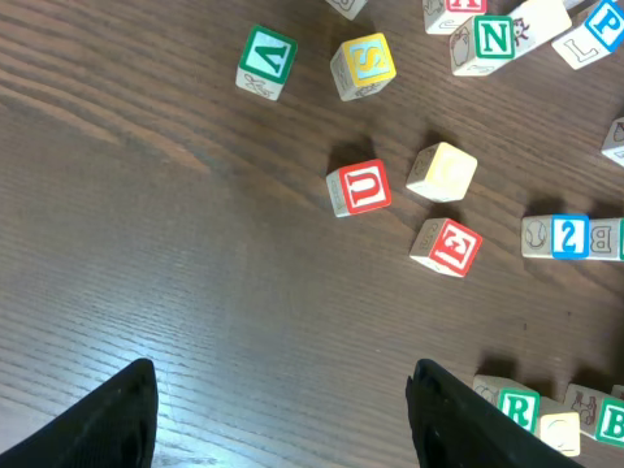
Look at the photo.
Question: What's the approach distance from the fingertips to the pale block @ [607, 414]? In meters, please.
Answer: 0.136 m

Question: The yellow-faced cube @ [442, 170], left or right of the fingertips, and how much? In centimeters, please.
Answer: right: 10.6 cm

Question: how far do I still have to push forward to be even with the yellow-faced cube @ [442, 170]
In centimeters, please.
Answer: 19.4 cm

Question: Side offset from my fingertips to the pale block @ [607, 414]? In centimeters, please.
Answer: right: 22.8 cm

